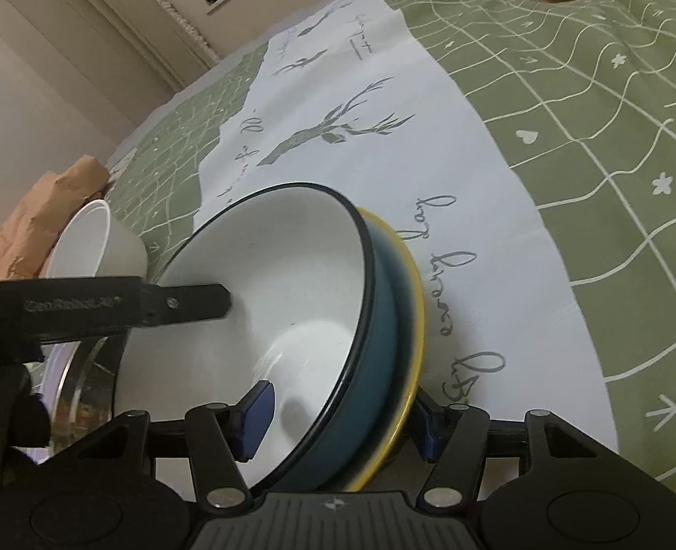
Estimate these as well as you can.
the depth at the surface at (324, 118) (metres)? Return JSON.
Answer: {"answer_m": 0.359}
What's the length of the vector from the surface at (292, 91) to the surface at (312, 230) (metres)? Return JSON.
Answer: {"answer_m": 0.350}
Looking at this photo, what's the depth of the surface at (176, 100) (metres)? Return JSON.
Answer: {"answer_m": 1.193}
